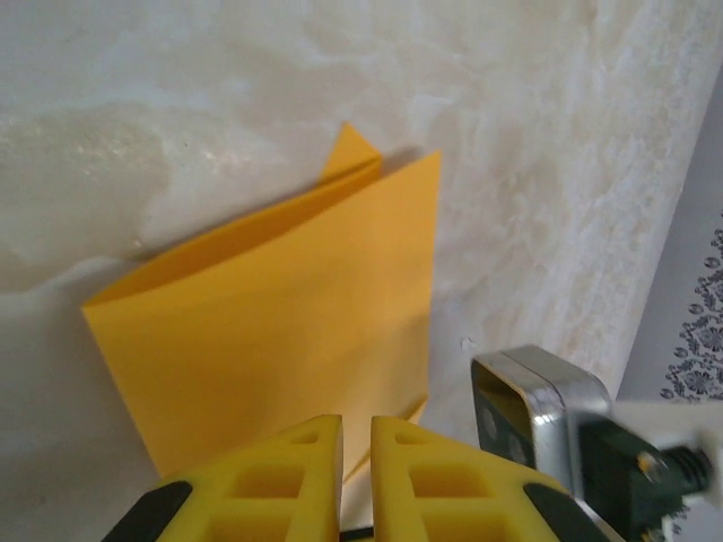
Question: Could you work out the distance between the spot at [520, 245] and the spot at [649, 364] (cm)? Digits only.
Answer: 50.4

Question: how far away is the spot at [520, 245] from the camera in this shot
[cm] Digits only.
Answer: 20.4

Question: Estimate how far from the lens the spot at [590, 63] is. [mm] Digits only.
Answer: 206

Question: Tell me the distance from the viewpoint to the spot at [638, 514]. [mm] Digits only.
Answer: 100

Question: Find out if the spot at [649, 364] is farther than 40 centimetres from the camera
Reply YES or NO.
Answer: YES

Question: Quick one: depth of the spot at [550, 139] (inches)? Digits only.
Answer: 7.7

